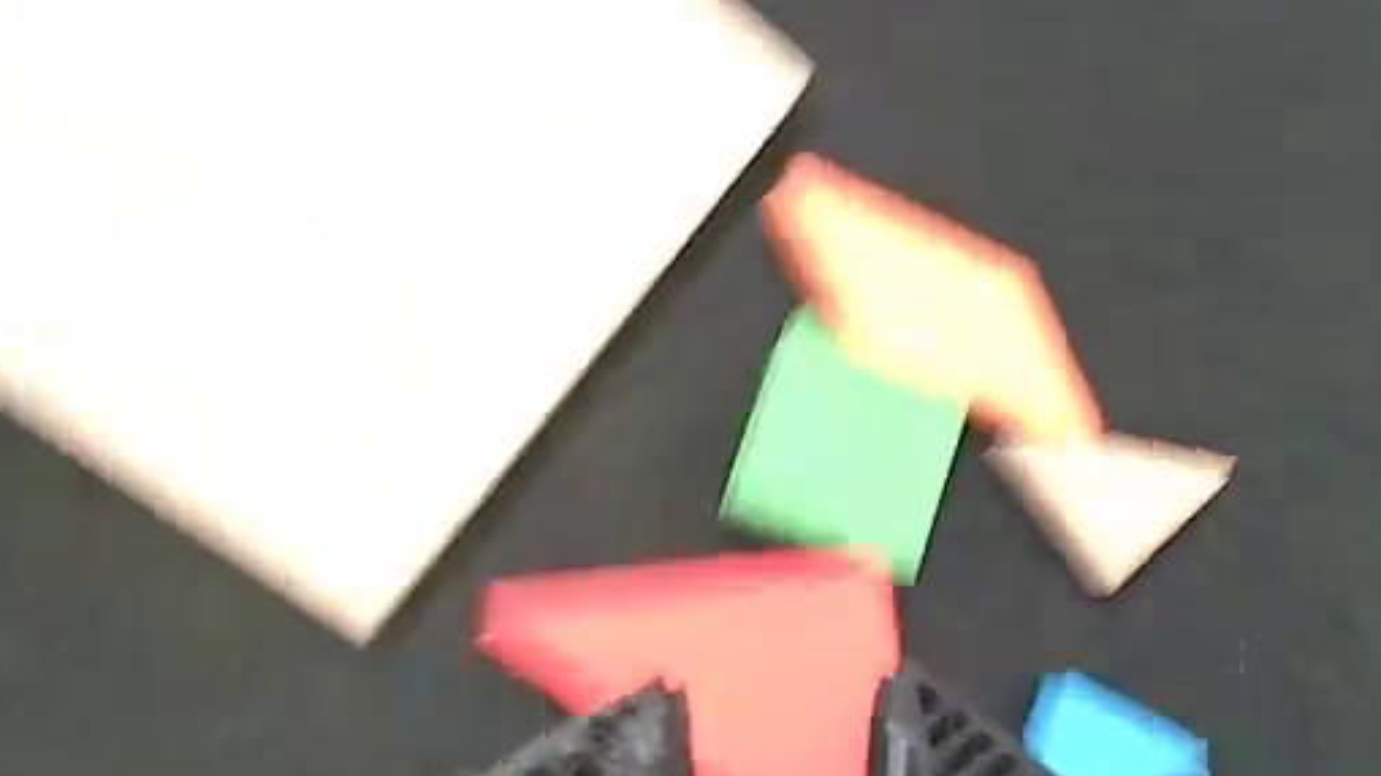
### A curtain drawn sideways across the camera's view hides the red triangle at pixel (755,666) sooner than the small blue triangle at pixel (1111,742). Was it drawn from the left or right?
(A) right
(B) left
B

### If this photo were rotated 90 degrees counterclockwise, would the tan triangle at pixel (1111,503) be above or below the red triangle at pixel (755,666)?
(A) above
(B) below
A

